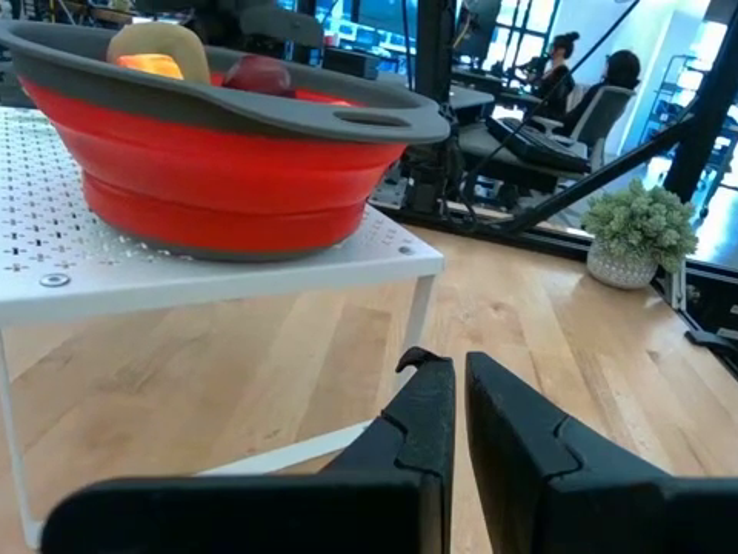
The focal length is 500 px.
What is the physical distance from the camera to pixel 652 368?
1.593 feet

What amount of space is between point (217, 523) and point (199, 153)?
0.168 m

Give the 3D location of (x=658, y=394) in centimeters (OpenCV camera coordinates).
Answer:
(27.2, 11.1, 44.3)

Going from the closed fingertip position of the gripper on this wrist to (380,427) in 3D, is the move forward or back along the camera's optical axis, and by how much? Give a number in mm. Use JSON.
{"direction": "back", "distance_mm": 37}

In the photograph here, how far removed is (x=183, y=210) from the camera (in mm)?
210

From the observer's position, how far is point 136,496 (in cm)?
3.7

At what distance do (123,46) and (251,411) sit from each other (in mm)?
228

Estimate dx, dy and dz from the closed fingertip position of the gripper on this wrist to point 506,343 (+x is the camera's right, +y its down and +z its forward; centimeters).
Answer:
(11.8, 4.6, 37.6)

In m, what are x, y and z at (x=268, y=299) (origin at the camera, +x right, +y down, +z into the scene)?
(-0.095, 0.022, 0.487)

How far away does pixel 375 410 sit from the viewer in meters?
0.367

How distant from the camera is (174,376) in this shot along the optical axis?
36.7 centimetres

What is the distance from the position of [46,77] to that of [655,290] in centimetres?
73.4

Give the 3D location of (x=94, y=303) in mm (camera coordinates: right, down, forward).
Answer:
(-107, 11, 202)

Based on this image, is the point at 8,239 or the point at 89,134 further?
the point at 8,239

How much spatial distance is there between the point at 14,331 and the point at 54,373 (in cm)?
6.3

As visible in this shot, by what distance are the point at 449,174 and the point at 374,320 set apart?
35.7 centimetres

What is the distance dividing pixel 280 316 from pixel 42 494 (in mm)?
226

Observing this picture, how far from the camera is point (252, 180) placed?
19.6 centimetres

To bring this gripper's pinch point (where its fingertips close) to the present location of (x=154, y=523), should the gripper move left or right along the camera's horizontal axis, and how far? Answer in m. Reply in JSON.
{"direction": "left", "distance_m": 0.035}

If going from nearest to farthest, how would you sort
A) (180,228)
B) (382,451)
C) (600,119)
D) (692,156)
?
(382,451)
(180,228)
(692,156)
(600,119)

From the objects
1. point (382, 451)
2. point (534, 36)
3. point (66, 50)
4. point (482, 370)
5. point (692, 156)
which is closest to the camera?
point (382, 451)

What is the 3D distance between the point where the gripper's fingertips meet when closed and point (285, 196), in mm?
125

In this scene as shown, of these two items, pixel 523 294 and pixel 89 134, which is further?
pixel 523 294

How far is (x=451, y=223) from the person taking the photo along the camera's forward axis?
757 mm

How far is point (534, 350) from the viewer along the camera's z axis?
480 millimetres

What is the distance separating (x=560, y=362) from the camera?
46.7 centimetres
